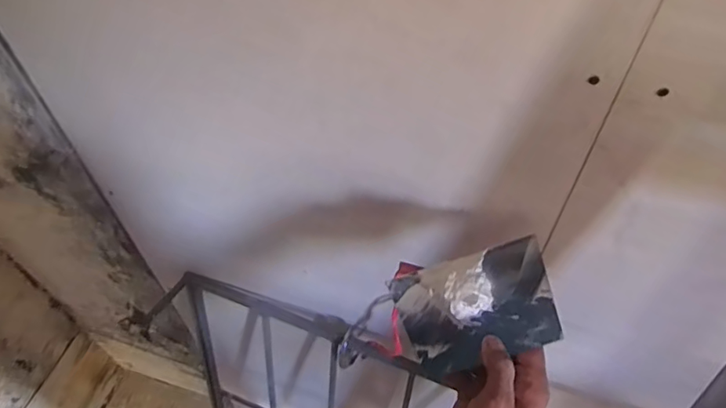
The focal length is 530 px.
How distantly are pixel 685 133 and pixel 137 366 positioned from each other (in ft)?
5.094

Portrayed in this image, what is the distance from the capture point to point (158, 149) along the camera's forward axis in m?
0.663

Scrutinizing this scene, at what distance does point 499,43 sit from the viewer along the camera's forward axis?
38.8cm

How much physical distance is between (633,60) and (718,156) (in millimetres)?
108

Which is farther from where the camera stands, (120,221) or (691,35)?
(120,221)

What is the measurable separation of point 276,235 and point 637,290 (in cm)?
44.9

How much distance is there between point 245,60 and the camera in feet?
1.562

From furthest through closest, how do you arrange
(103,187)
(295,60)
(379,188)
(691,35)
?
1. (103,187)
2. (379,188)
3. (295,60)
4. (691,35)

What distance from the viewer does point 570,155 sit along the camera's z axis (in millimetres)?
446

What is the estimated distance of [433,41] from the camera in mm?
406

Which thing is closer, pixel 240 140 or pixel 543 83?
pixel 543 83

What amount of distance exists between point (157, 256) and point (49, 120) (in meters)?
0.296

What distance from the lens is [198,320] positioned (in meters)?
0.958

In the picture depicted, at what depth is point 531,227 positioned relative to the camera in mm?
532

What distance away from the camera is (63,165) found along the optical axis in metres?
0.719

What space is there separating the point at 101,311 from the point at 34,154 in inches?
23.90

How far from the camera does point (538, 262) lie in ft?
1.611

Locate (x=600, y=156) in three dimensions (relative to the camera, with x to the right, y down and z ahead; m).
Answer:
(0.196, -0.039, 0.436)

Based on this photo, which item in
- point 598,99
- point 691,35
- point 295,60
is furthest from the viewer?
point 295,60

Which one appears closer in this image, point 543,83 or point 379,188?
point 543,83

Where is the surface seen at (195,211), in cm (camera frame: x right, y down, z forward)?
(-23.9, 1.1, 75.4)

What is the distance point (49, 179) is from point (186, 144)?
292mm

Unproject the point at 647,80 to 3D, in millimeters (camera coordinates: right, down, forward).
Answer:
(201, -87, 373)
